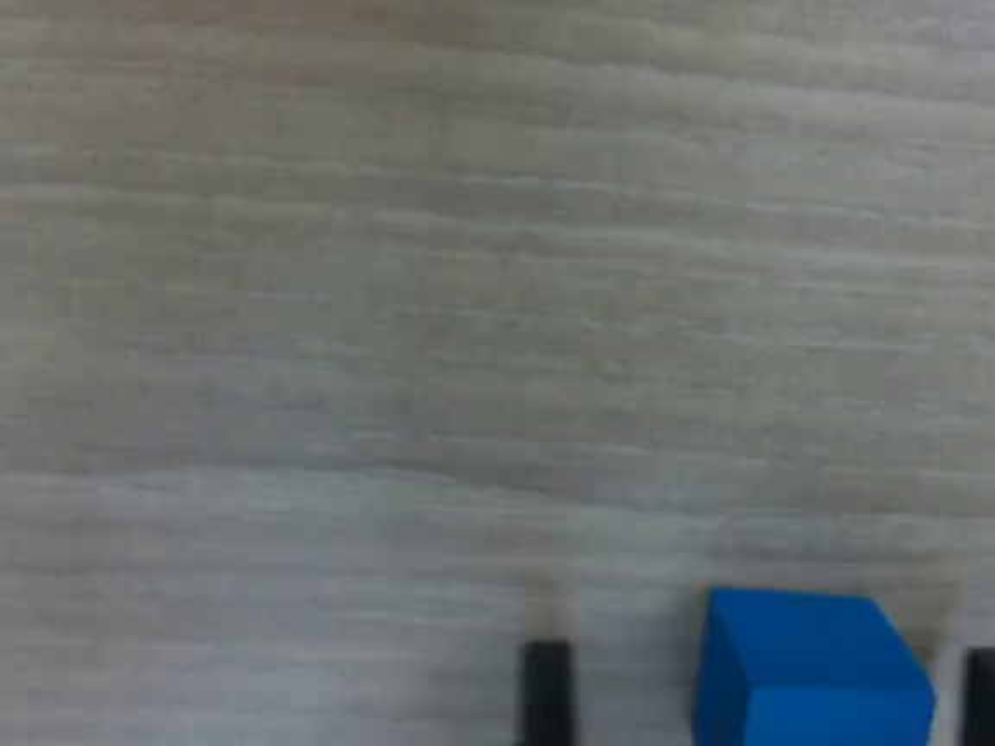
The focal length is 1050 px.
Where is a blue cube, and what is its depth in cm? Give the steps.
Location: (804, 669)
Endpoints: (700, 667), (919, 667)
Size in pixels = 919 - 700 = 219 px
Real size: about 3.2 cm
Depth = focal length * real size / size in pixels = 1050 * 3.2 / 219 = 15.3 cm
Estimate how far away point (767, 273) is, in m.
0.146
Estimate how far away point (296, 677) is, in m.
0.162
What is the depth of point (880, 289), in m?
0.148
